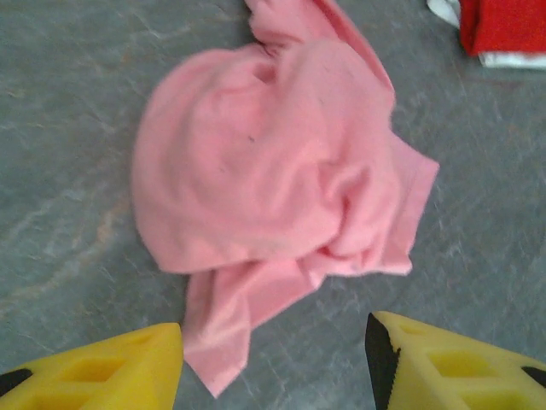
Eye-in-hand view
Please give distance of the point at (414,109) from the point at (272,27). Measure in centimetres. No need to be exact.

about 17 centimeters

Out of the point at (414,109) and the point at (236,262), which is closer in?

the point at (236,262)

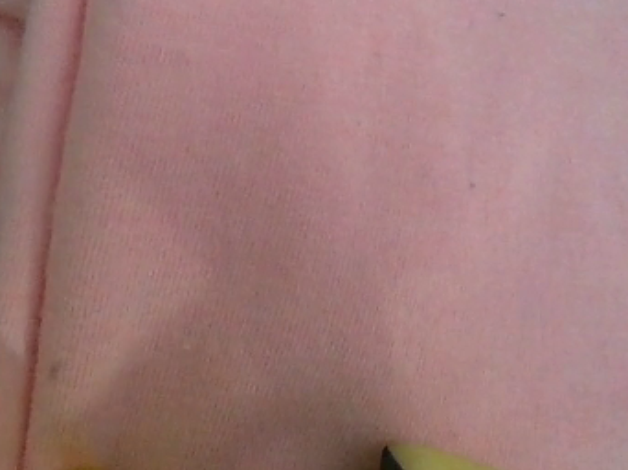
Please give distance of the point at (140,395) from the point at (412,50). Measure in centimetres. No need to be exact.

about 6 centimeters

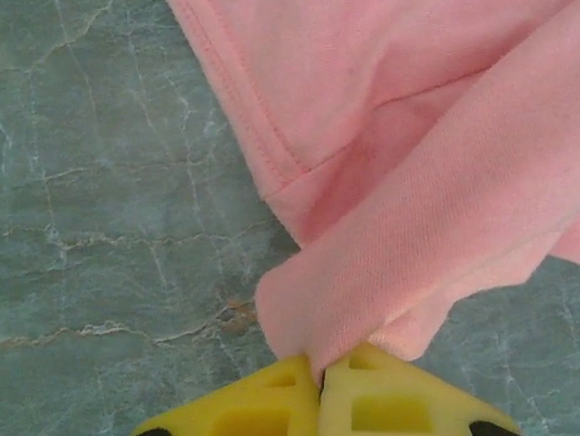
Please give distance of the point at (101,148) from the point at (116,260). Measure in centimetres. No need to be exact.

about 3 centimeters

